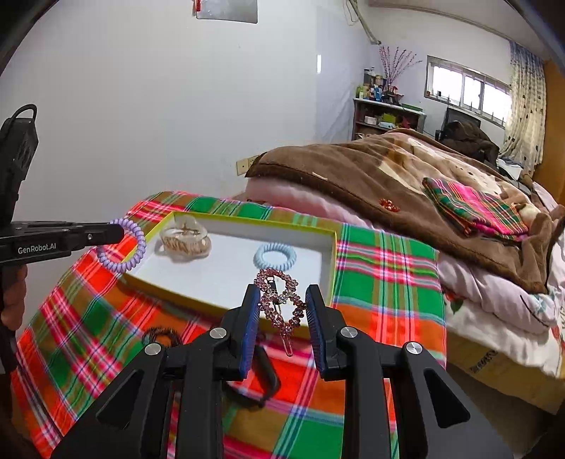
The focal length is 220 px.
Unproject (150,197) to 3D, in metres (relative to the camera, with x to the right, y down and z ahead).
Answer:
(-0.318, -0.098, 0.461)

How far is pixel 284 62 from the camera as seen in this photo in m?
1.071

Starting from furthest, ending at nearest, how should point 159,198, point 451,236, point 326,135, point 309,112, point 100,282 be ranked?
1. point 326,135
2. point 309,112
3. point 159,198
4. point 451,236
5. point 100,282

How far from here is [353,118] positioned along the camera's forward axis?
1.957m

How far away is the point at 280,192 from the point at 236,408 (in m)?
0.446

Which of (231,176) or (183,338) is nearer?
(183,338)

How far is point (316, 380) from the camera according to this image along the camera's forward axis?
171 mm

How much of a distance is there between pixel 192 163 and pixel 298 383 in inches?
42.70

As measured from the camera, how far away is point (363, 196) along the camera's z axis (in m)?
0.473

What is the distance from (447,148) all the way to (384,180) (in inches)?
47.44

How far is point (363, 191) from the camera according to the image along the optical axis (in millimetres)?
492

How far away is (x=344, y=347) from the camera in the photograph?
0.237ft

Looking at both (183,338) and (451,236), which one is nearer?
(183,338)

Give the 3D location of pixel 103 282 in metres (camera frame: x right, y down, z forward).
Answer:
(-0.278, 0.070, 0.253)

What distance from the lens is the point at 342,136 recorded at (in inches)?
76.29

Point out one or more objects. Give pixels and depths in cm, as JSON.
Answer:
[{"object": "rhinestone clip", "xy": [281, 299], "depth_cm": 12.5}]

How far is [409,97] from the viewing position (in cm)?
171.2

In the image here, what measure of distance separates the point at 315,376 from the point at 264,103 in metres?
1.365
